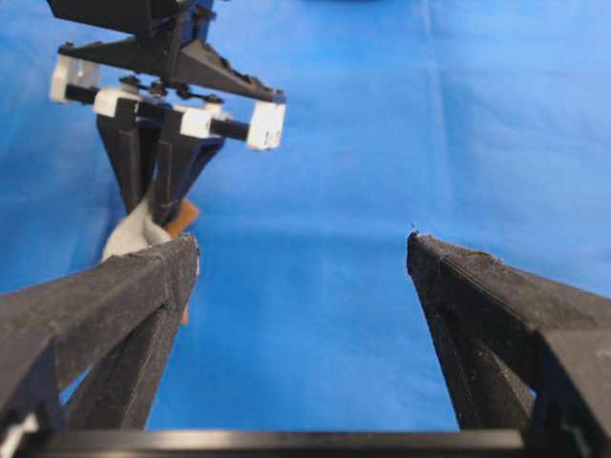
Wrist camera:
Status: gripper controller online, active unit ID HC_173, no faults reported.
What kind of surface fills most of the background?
It is a smooth blue surface with faint creases, like a cloth or sheet.

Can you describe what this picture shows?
A wrist-camera view shows dark gripper jaws in the foreground, with another black and white robotic gripper over a pale object and something orange against a creased blue background.

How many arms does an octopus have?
An octopus has eight arms.

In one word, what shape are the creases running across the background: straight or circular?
Straight

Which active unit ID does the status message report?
The active unit ID is HC_173.

Work out how far the spot at (252,331) is from the point @ (135,238). Answer in millimeters.
92

Which is more close to camera, the point @ (135,238) or the spot at (117,387)?
spot at (117,387)

